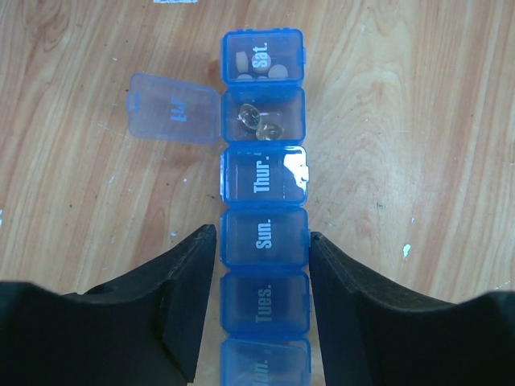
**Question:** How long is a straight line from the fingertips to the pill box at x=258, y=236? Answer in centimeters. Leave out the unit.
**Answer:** 1.1

